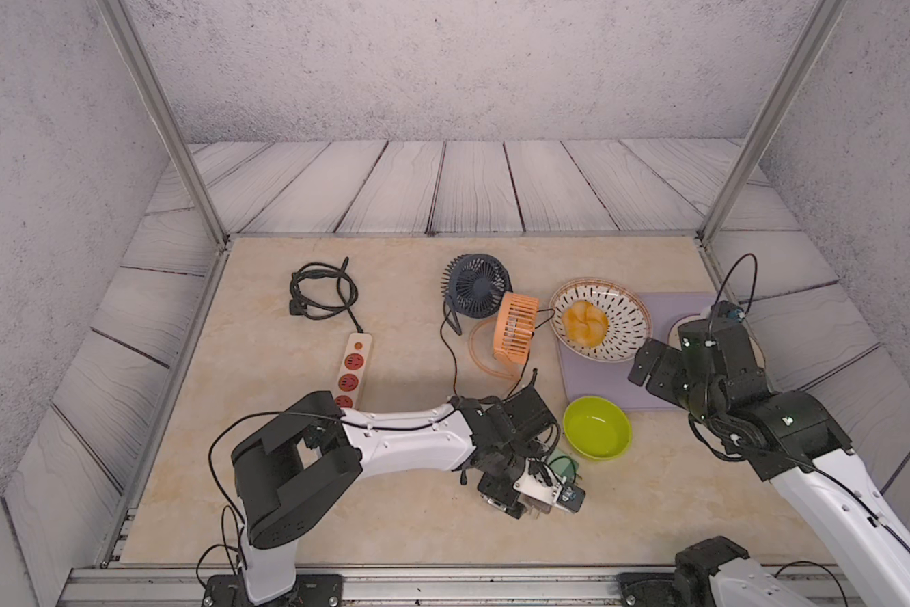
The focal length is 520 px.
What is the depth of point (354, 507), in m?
0.839
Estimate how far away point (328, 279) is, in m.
1.143
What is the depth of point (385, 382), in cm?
98.2
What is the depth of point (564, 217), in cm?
123.3
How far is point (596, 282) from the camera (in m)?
1.094
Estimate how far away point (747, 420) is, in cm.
49.8
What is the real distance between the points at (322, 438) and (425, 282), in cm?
65.6
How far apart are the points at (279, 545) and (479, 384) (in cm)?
55.9
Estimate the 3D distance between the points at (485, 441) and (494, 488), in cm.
18.6
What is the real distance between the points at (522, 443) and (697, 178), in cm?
79.1
